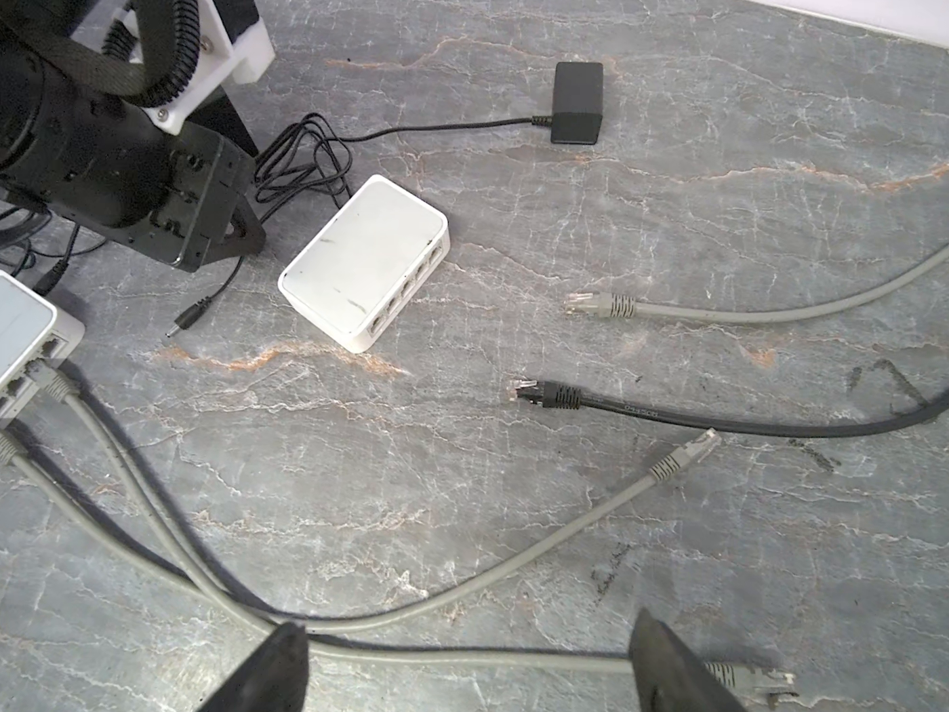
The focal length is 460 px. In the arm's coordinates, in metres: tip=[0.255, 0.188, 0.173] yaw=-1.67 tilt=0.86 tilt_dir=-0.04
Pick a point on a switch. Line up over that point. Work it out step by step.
Switch: at (369, 262)
Going straight down, the gripper lands at: (487, 610)
Gap right in the image ≈ -0.070 m
Gap up in the image ≈ 0.193 m
Image right, in the arm's axes = (cos(yaw), sin(yaw)) = (cos(-1.67), sin(-1.67)) = (-0.099, -0.995)
Image up, in the arm's axes = (-sin(yaw), cos(yaw)) = (0.995, -0.099)
Move = gap right · image right + gap up · image up = -0.070 · (-0.099, -0.995) + 0.193 · (0.995, -0.099) = (0.199, 0.051) m
Target = tip + move = (0.255, 0.188) + (0.199, 0.051) = (0.454, 0.239) m
Length of the move = √(0.199² + 0.051²) = 0.205 m
Lined up already (within 0.02 m)? 0.205 ≥ 0.02, so no
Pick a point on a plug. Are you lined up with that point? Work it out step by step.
Plug: at (183, 323)
Going straight down, the gripper lands at: (487, 610)
Gap right in the image ≈ -0.203 m
Gap up in the image ≈ 0.168 m
Image right, in the arm's axes = (cos(yaw), sin(yaw)) = (cos(-1.67), sin(-1.67)) = (-0.099, -0.995)
Image up, in the arm's axes = (-sin(yaw), cos(yaw)) = (0.995, -0.099)
Move = gap right · image right + gap up · image up = -0.203 · (-0.099, -0.995) + 0.168 · (0.995, -0.099) = (0.187, 0.185) m
Target = tip + move = (0.255, 0.188) + (0.187, 0.185) = (0.442, 0.373) m
Length of the move = √(0.187² + 0.185²) = 0.263 m
Lined up (within 0.02 m)? 0.263 ≥ 0.02, so no
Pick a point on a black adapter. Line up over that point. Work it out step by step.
Black adapter: at (576, 100)
Going straight down, the gripper lands at: (487, 610)
Gap right in the image ≈ 0.071 m
Gap up in the image ≈ 0.313 m
Image right, in the arm's axes = (cos(yaw), sin(yaw)) = (cos(-1.67), sin(-1.67)) = (-0.099, -0.995)
Image up, in the arm's axes = (-sin(yaw), cos(yaw)) = (0.995, -0.099)
Move = gap right · image right + gap up · image up = 0.071 · (-0.099, -0.995) + 0.313 · (0.995, -0.099) = (0.304, -0.102) m
Target = tip + move = (0.255, 0.188) + (0.304, -0.102) = (0.559, 0.086) m
Length of the move = √(0.304² + (-0.102)²) = 0.321 m
Lined up already (within 0.02 m)? 0.321 ≥ 0.02, so no
